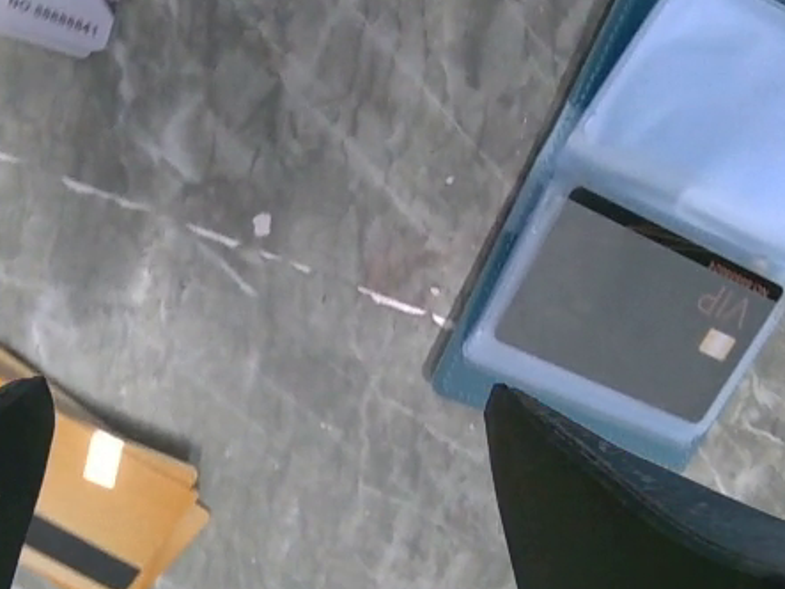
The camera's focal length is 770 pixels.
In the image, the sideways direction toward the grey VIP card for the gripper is right.
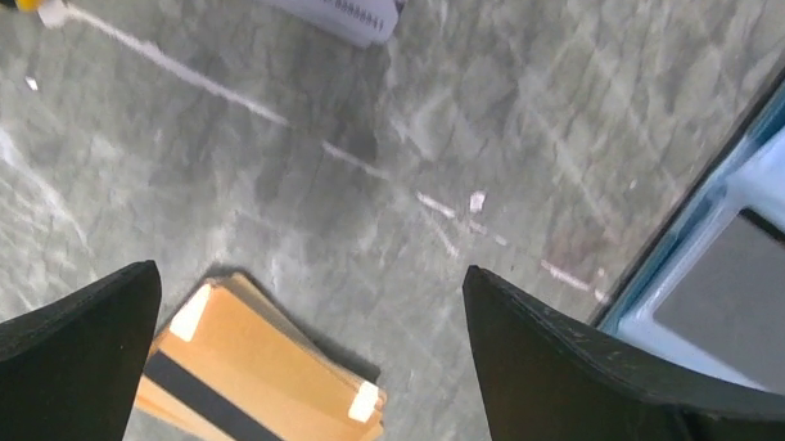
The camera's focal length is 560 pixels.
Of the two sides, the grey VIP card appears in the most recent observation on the right.
